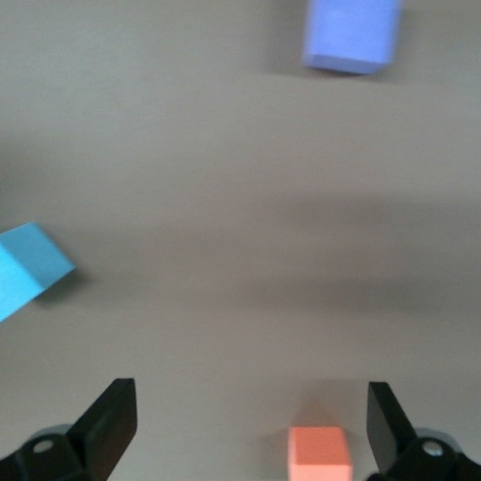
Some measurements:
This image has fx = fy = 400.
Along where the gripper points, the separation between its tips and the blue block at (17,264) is 7.2 inches.
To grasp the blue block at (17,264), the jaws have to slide left.
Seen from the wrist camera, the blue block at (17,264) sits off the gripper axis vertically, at 0.9 inches up.
